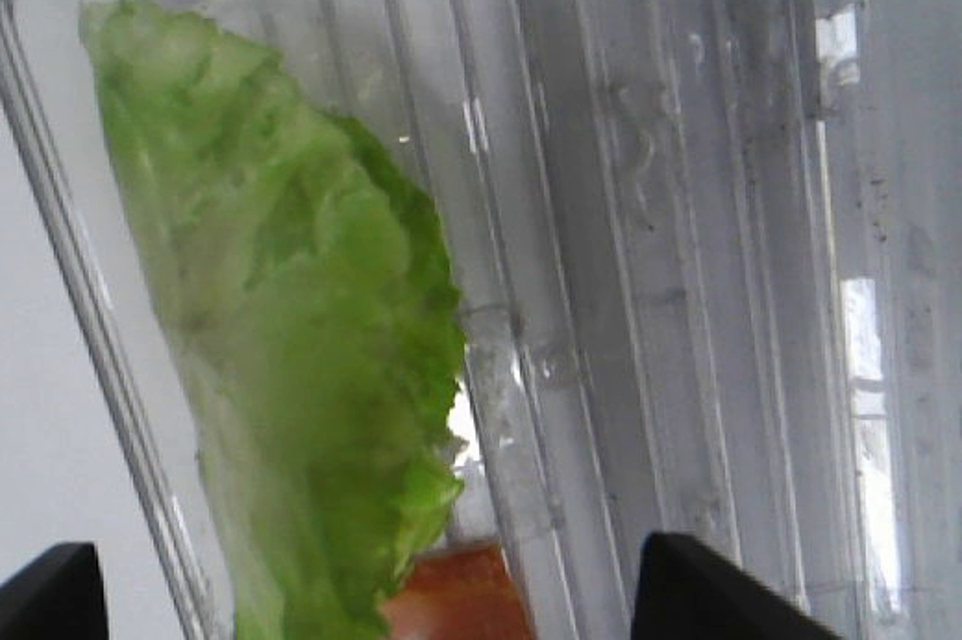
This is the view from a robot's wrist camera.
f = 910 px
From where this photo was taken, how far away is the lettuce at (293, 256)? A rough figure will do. 5 inches from the camera.
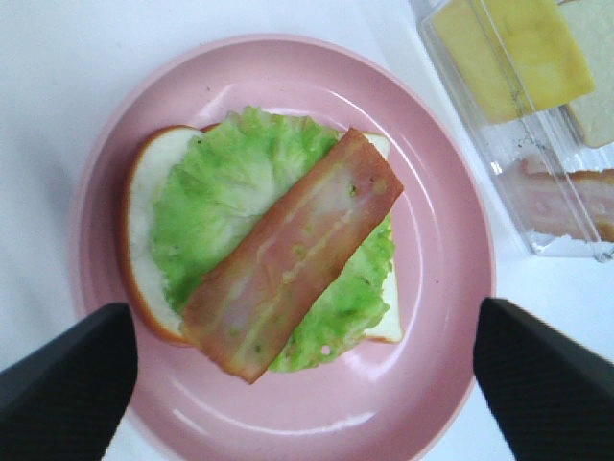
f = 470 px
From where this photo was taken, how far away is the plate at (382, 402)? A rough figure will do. 10 inches from the camera.
